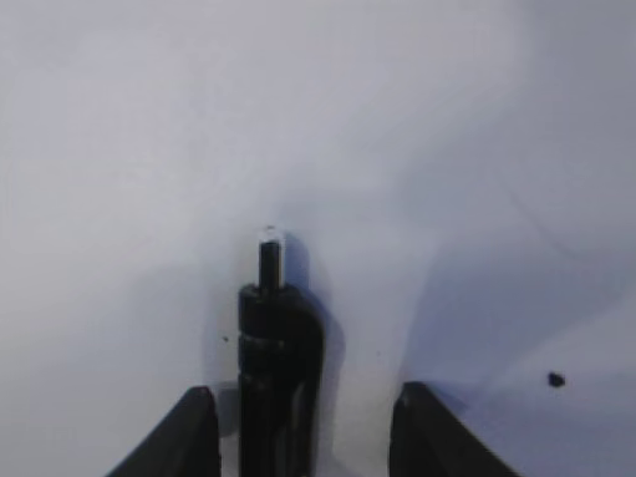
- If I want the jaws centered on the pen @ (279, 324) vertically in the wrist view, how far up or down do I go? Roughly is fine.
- 0.02 m up
